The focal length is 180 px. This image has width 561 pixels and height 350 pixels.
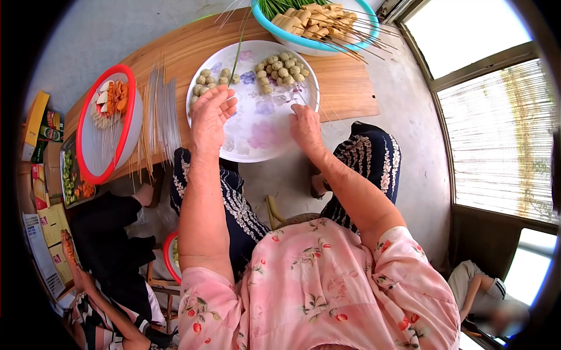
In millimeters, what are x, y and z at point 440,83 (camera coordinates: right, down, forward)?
(978, -580, 768)

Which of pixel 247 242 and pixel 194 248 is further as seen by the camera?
pixel 247 242

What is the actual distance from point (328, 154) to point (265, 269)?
0.24 metres

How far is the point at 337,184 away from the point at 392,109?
2.570 ft

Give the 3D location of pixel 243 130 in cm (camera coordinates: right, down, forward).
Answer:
(-12.2, -10.5, 44.3)

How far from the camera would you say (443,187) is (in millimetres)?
888

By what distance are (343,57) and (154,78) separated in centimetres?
60.4

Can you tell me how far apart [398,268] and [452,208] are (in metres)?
1.29

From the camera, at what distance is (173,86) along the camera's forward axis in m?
0.41

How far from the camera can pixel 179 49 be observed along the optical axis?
40.7 cm

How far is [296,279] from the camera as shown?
0.25m

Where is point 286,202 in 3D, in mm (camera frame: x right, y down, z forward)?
(-22, 134, 779)

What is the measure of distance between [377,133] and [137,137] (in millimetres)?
660

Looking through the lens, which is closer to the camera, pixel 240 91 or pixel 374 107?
pixel 240 91

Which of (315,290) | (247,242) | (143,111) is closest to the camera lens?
(315,290)

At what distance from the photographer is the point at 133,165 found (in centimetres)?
40.4

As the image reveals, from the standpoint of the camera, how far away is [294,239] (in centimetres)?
35.0

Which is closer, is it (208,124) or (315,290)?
(315,290)

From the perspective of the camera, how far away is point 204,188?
0.26 meters

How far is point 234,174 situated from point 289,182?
0.35 meters

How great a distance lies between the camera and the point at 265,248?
313mm

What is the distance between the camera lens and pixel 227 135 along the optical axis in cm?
43.4

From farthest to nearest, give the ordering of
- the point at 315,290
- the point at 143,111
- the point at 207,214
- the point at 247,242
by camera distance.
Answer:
1. the point at 143,111
2. the point at 247,242
3. the point at 207,214
4. the point at 315,290
